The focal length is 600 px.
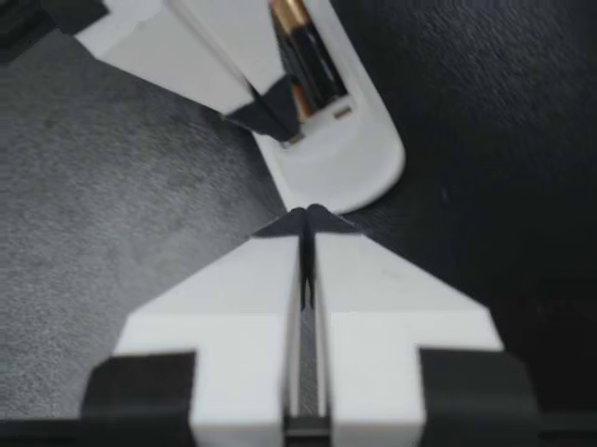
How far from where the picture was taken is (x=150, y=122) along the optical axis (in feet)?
0.887

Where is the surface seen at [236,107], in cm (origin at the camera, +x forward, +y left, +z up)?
(16.5, 1.7, 3.5)

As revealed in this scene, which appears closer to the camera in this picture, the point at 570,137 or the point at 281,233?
the point at 281,233

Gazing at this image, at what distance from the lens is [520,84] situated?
22.0cm

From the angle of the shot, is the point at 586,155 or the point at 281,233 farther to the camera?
the point at 586,155

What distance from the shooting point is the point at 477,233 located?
219 millimetres

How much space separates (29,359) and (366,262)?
0.783 feet

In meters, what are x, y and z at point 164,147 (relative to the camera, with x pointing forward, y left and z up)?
(0.267, 0.059, 0.038)

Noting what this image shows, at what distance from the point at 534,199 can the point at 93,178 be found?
0.192 meters

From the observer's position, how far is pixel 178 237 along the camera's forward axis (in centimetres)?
25.9

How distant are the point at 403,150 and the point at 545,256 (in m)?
0.063

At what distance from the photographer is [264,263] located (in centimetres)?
8.8

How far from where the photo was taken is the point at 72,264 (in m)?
0.275

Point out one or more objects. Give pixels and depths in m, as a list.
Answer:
- battery [303,47]: 0.226 m

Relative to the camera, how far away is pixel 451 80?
0.228m

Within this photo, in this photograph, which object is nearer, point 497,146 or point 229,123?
point 497,146

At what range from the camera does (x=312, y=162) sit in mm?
218

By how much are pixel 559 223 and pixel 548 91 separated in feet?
0.159
